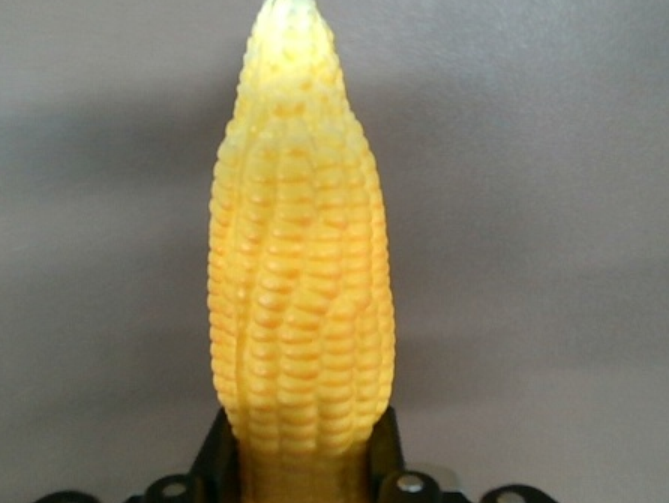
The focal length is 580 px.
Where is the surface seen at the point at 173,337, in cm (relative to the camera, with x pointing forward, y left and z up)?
(20.1, 5.5, -2.9)

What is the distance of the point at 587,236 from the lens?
0.611 feet

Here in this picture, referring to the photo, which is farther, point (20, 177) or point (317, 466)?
point (20, 177)

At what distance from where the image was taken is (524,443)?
8.31 inches

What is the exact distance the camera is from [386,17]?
16.7cm

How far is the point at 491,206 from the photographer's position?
184 mm

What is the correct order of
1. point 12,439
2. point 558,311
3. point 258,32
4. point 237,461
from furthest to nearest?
point 12,439 → point 558,311 → point 237,461 → point 258,32

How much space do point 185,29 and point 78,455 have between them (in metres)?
0.156

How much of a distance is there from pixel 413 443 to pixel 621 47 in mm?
149

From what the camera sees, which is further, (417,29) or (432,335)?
(432,335)

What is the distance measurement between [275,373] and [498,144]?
0.099 m

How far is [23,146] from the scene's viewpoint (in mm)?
181

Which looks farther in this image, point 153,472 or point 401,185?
point 153,472

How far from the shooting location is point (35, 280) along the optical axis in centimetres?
19.5

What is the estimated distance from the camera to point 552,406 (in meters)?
0.206

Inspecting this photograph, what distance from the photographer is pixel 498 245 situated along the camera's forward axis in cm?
18.8

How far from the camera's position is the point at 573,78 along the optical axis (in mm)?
171

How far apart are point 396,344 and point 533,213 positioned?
63 mm

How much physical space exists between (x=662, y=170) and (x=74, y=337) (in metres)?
0.201

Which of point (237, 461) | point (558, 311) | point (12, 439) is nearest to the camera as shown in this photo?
point (237, 461)

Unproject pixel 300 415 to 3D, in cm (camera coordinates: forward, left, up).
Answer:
(13.4, 0.8, -3.7)

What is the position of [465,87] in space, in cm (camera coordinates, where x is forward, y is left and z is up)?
(17.2, -4.0, 4.9)
